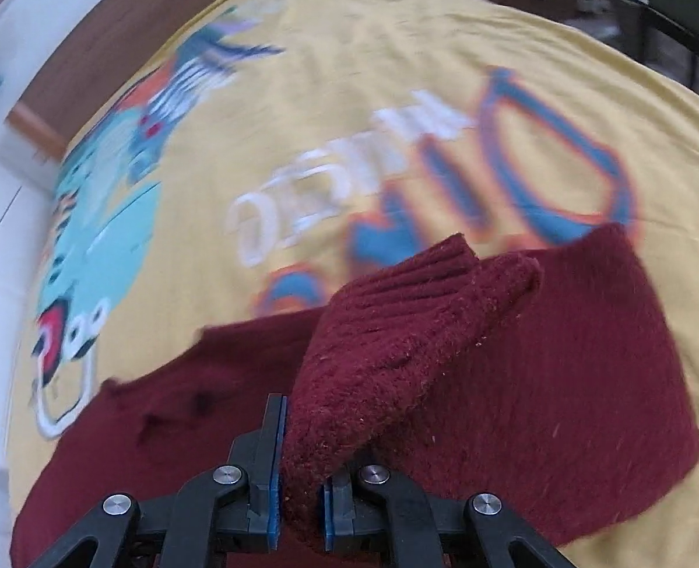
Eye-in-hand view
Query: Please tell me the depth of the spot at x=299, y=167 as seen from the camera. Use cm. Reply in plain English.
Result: Close to 38.8 cm.
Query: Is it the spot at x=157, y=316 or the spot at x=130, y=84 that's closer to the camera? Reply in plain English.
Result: The spot at x=157, y=316 is in front.
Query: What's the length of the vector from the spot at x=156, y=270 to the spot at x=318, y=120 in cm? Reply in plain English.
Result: The distance is about 28.7 cm.
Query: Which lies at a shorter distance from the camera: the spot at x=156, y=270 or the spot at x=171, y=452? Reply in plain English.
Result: The spot at x=171, y=452 is in front.
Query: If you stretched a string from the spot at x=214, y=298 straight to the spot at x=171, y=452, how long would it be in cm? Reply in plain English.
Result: Close to 15.8 cm.
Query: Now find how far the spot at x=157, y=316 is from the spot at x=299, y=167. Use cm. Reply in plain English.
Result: Straight line: 24.0 cm.
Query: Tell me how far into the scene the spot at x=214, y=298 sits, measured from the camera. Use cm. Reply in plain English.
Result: I'd estimate 34.3 cm.
